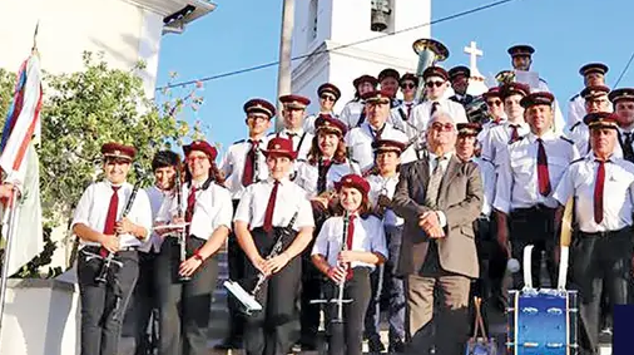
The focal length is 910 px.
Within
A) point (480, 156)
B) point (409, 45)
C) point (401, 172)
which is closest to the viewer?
point (401, 172)

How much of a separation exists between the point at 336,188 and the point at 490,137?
2.00 meters

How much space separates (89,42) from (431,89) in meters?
7.44

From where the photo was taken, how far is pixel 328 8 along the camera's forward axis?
34331 mm

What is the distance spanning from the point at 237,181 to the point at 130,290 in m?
1.74

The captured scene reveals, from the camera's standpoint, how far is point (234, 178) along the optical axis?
27.4 feet

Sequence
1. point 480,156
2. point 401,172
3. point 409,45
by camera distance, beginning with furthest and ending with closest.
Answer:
point 409,45
point 480,156
point 401,172

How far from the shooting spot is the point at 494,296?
744 centimetres

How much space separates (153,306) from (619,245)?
356 centimetres

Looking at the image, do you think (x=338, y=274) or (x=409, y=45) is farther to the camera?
(x=409, y=45)

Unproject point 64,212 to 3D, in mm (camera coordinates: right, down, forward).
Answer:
(-3311, 453, 12254)

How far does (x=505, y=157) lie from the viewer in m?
7.52

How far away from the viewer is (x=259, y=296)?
263 inches

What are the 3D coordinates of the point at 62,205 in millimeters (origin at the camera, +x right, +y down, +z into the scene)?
(-3264, 345, 11954)

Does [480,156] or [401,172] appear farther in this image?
[480,156]

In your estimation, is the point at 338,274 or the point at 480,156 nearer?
the point at 338,274

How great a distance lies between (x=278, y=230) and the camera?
22.8 ft

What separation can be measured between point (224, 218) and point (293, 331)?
1.05m

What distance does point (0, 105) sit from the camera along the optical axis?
11.7 meters

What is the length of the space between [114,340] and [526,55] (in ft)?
19.8

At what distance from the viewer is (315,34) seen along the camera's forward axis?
1405 inches

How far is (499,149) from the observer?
26.7 ft

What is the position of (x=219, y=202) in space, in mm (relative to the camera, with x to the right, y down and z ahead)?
(-739, 189, 7041)
